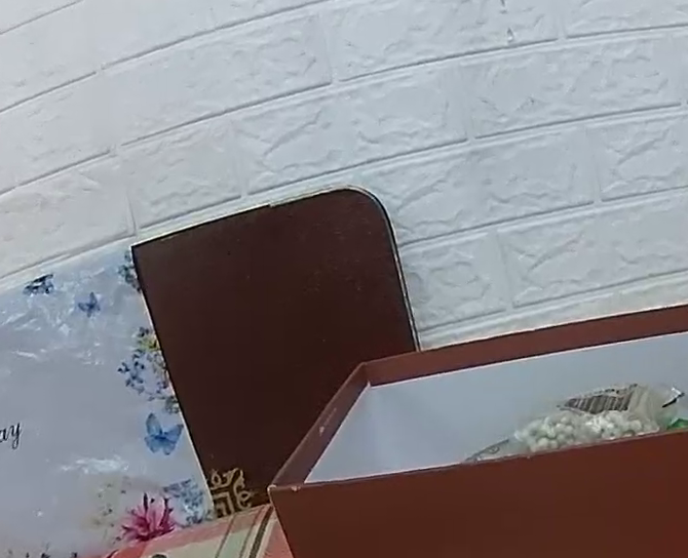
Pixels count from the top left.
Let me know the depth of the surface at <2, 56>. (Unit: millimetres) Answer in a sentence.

Seen from the camera, the surface at <2, 56> lies at a depth of 638 millimetres.

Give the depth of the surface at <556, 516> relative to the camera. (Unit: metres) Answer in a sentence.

The camera is separated from the surface at <556, 516> by 0.288 metres.

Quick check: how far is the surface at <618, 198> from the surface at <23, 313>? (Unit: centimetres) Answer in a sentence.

Measured in 3D, the distance from the surface at <618, 198> to the surface at <23, 313> is 52.3 centimetres.

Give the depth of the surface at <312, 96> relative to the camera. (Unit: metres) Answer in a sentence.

The surface at <312, 96> is at a depth of 0.632 metres.

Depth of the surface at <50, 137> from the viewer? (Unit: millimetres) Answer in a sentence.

The camera is separated from the surface at <50, 137> by 641 millimetres.

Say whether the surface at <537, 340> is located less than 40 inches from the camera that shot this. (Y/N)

Y

